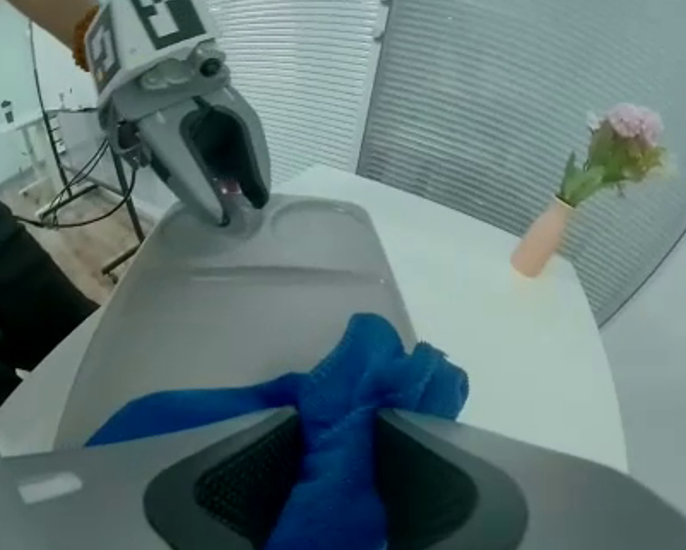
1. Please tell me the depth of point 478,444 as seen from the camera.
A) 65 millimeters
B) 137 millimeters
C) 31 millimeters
A
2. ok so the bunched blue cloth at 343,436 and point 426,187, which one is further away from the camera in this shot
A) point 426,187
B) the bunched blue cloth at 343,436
A
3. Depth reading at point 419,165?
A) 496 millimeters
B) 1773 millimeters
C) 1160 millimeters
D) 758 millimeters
D
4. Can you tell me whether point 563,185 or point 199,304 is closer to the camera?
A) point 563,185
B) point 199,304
B
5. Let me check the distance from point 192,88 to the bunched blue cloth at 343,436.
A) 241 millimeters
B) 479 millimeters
A
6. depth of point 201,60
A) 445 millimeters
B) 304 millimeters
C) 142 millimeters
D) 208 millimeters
C
